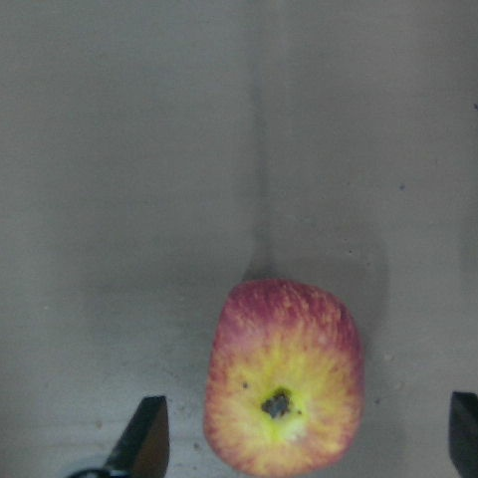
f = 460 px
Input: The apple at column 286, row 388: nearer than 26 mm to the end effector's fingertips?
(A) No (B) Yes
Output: (B)
